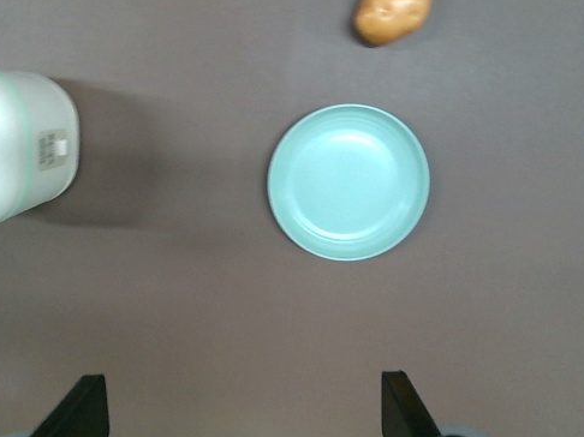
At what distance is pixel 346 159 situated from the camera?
581 millimetres

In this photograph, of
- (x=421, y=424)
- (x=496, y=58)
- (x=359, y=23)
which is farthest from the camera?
(x=496, y=58)

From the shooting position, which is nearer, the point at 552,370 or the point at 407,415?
the point at 407,415

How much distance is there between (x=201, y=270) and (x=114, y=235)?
0.126 metres

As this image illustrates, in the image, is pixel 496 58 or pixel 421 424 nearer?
pixel 421 424

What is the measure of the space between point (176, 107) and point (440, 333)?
467 millimetres

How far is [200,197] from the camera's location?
60.5cm

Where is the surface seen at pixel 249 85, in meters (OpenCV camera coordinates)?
(-0.053, -0.166, 0.572)

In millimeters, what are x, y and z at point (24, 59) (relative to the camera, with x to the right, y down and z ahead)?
(-337, -201, 564)

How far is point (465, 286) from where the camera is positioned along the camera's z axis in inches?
24.88

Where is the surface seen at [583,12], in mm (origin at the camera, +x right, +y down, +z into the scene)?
(347, -246, 552)

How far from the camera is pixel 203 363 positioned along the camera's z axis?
661 millimetres

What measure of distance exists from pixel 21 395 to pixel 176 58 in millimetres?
541

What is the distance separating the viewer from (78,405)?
0.118 m

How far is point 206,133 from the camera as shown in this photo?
0.586m

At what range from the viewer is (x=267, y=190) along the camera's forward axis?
1.978ft

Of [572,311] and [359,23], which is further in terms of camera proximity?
[572,311]

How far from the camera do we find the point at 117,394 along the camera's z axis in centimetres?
67.4

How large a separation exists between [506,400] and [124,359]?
551 millimetres

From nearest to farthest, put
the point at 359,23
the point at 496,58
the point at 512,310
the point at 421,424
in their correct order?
the point at 421,424 < the point at 359,23 < the point at 496,58 < the point at 512,310

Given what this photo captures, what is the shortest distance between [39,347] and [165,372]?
186 mm

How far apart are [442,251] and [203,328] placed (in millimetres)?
343

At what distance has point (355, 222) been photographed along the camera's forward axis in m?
0.600
